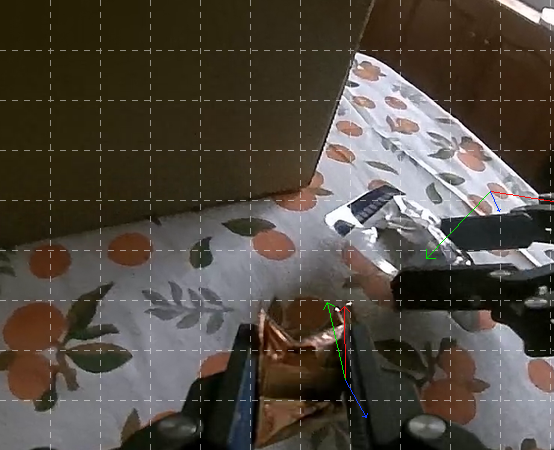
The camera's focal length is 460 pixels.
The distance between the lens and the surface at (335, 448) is 16 centimetres.
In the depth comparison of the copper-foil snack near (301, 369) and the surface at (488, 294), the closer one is the copper-foil snack near (301, 369).
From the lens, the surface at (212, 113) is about 20 centimetres away.
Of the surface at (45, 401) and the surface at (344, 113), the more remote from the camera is the surface at (344, 113).
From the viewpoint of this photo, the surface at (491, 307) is 16 centimetres away.
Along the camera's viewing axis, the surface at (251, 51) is 18 centimetres out.
